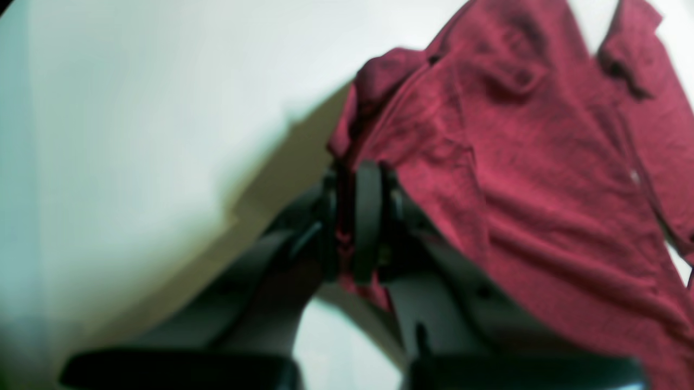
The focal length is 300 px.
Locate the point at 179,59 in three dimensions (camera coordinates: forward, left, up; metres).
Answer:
(0.146, 0.087, 0.069)

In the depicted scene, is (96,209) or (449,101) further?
(449,101)

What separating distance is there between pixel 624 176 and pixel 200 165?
293 millimetres

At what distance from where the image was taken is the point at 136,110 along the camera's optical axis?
0.140m

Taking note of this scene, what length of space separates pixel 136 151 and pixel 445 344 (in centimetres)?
15.5

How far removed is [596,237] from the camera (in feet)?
0.688

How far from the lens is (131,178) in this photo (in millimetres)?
139

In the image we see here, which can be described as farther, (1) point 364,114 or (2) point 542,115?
(2) point 542,115

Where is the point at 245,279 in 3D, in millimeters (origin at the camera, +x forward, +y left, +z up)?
(66, 24, -18)

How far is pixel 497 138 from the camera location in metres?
0.192

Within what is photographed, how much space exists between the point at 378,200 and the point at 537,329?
0.057 m

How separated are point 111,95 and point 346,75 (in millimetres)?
118

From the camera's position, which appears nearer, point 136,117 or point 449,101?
point 136,117

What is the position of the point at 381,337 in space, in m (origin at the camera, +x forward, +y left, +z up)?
(0.175, -0.017, -0.083)

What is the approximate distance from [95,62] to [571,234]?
295 millimetres

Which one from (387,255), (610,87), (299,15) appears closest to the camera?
(387,255)

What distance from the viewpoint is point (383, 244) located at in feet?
0.328

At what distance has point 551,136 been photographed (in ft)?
0.679

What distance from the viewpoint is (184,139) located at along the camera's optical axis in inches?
5.75

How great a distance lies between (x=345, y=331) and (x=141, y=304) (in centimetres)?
10.5

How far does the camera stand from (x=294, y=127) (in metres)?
0.163

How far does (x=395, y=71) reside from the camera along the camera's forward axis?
154mm

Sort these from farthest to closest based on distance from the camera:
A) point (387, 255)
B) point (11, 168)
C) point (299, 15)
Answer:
1. point (299, 15)
2. point (11, 168)
3. point (387, 255)
